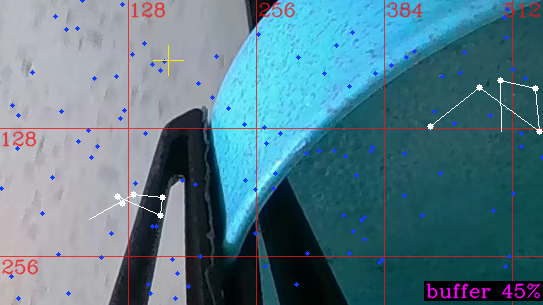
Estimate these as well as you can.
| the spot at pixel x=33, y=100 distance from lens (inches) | 6.7 |
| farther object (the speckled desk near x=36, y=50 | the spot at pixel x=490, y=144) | spot at pixel x=490, y=144 |
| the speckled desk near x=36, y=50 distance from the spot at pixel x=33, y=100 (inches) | 0.6 |
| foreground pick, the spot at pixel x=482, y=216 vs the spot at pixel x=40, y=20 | spot at pixel x=40, y=20 |
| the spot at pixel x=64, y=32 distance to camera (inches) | 6.5 |
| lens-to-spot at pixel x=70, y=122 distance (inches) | 7.0 |
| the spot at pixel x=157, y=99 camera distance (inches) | 7.2 |
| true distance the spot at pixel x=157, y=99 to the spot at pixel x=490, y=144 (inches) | 3.8 |
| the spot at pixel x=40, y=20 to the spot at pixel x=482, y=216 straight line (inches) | 5.7 |
